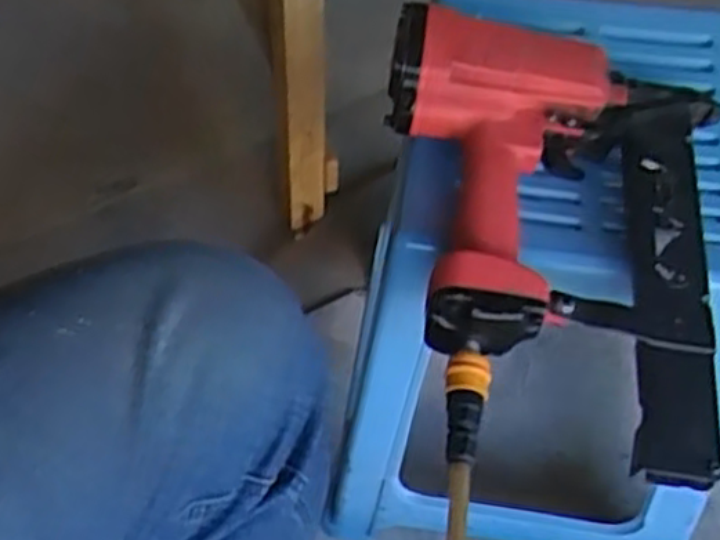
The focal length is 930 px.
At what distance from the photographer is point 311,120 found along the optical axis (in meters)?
1.098

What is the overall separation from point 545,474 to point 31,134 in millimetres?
893

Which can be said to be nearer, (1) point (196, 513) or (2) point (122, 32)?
(1) point (196, 513)

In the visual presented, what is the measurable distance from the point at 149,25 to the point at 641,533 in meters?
1.089

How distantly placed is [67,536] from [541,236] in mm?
399

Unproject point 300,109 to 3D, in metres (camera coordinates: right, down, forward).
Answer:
(-0.070, -0.189, 1.085)

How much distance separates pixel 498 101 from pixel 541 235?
0.105m

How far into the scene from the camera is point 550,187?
2.321 ft

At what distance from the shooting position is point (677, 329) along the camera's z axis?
23.06 inches

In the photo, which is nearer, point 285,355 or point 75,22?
point 285,355

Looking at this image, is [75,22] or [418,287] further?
[75,22]

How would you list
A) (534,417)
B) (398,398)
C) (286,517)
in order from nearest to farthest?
(286,517) < (398,398) < (534,417)

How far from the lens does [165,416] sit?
453mm

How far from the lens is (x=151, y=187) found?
135.5 centimetres

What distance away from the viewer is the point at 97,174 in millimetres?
1379

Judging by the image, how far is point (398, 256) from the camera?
0.675 metres

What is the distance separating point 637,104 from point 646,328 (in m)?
0.205

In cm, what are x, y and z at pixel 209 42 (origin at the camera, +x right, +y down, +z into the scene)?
(-23.5, -35.6, 142.7)

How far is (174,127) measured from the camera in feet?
4.834

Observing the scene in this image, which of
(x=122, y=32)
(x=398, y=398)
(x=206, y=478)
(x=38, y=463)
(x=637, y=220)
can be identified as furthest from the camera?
(x=122, y=32)

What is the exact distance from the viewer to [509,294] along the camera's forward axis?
1.878 feet

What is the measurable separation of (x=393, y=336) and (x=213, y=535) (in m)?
0.258

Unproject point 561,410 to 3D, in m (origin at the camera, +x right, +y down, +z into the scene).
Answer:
(0.237, 0.166, 1.114)
